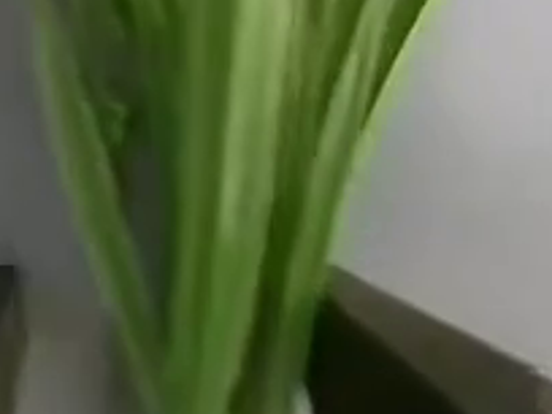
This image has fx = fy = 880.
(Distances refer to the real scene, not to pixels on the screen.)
Any idea how far the point at x=518, y=77 is from the point at x=185, y=193?
=> The estimated distance from the point at x=185, y=193 to the point at x=518, y=77 is 0.055 meters.
How far does the camera sit from the point at x=182, y=96?
=> The depth of the point at x=182, y=96 is 0.091 meters.
Need depth of the point at x=518, y=77 from the camera.
=> From the viewpoint of this photo, the point at x=518, y=77 is 0.125 meters away.
How far into the scene is the point at x=185, y=193, counting from the camera?
=> The z-distance from the camera to the point at x=185, y=193 is 0.092 meters.
Of the two, the point at x=520, y=150 and the point at x=307, y=112, which one is farther back?
=> Of the point at x=520, y=150 and the point at x=307, y=112, the one sitting further away is the point at x=520, y=150.
Say how far the point at x=307, y=112 is from the point at x=520, y=150.
=> The point at x=307, y=112 and the point at x=520, y=150 sit about 0.042 meters from each other.
